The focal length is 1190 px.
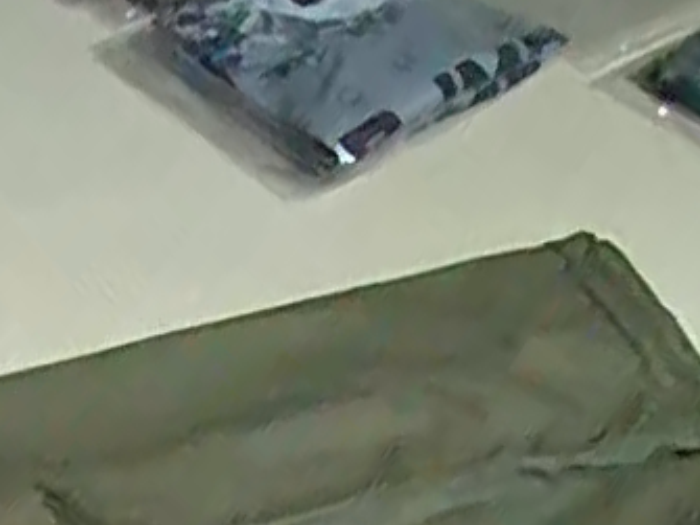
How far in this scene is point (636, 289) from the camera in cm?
58.6

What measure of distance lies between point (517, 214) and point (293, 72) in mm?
261

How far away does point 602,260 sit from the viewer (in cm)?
60.4

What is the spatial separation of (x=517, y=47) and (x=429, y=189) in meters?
0.108

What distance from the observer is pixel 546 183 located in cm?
85.1

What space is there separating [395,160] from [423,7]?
0.114m

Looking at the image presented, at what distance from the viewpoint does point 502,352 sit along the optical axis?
56.0cm

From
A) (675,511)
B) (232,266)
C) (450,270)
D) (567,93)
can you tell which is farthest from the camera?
(567,93)

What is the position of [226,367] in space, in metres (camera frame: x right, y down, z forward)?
(-0.058, 0.049, 0.555)

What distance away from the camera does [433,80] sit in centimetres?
68.9

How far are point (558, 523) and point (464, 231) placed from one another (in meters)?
0.278

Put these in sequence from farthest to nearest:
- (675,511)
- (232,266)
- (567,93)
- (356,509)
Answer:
(567,93) > (232,266) > (675,511) > (356,509)

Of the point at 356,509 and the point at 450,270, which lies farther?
the point at 450,270

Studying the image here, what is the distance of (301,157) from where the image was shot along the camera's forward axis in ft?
2.136

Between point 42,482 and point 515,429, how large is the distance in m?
0.204

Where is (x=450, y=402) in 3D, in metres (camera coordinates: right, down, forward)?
(0.045, 0.063, 0.542)

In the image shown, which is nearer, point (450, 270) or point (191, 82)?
point (450, 270)

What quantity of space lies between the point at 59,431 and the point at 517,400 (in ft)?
0.676

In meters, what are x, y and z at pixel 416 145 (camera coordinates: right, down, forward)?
(0.038, -0.067, 0.684)

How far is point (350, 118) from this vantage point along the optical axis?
2.143ft

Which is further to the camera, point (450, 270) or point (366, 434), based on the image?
point (450, 270)

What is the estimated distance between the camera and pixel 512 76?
2.392ft

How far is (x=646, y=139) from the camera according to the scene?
2.544 feet
